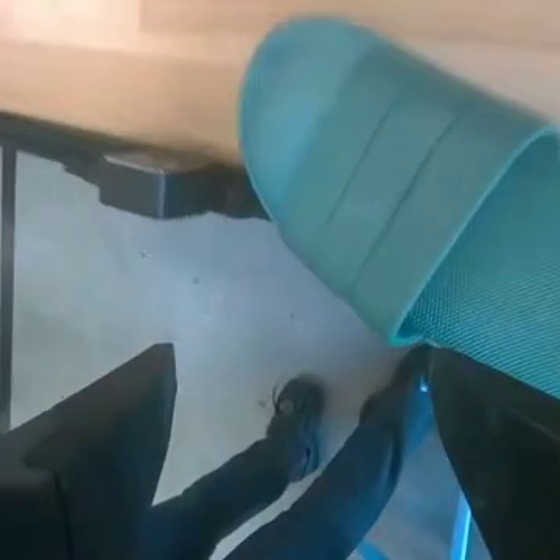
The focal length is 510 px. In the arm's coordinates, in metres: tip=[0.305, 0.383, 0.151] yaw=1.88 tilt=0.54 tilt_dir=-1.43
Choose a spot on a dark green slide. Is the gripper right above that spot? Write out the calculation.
Dark green slide: pixel (486, 249)
Going straight down, the gripper lands at: (426, 265)
Error right in the picture ≈ 0.018 m
Error up in the picture ≈ 0.005 m
Picture right, in the arm's axes = (cos(yaw), sin(yaw)) = (cos(1.88), sin(1.88)) = (-0.304, 0.953)
Picture up, in the arm's axes = (-sin(yaw), cos(yaw)) = (-0.953, -0.304)
Move = error right · picture right + error up · picture up = 0.018 · (-0.304, 0.953) + 0.005 · (-0.953, -0.304) = (-0.010, 0.016) m
Target = tip + move = (0.305, 0.383) + (-0.010, 0.016) = (0.295, 0.399) m
Length of the move = √((-0.010)² + 0.016²) = 0.019 m
Lined up (within 0.02 m)? 0.019 < 0.02, so yes
